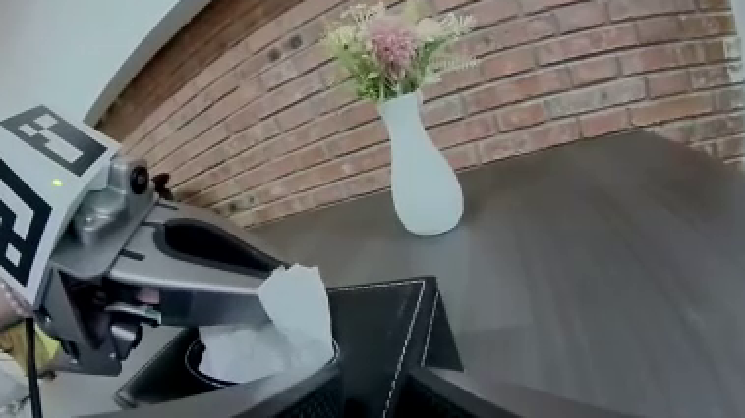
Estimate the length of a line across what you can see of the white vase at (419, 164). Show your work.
True span: about 7.6 cm
Opposite edges: (392, 174), (442, 157)
Span in pixels = sqrt((442 - 392)^2 + (174 - 157)^2) = 53 px
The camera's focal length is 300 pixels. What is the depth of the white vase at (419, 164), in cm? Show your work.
Distance from the camera = focal length * true span / span in pixels = 300 * 7.6 / 53 = 43.0 cm
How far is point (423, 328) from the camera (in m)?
0.134
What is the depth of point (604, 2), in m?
0.459
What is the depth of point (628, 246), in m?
0.255
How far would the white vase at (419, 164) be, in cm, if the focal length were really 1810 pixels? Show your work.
Distance from the camera = focal length * true span / span in pixels = 1810 * 7.6 / 53 = 259.5 cm
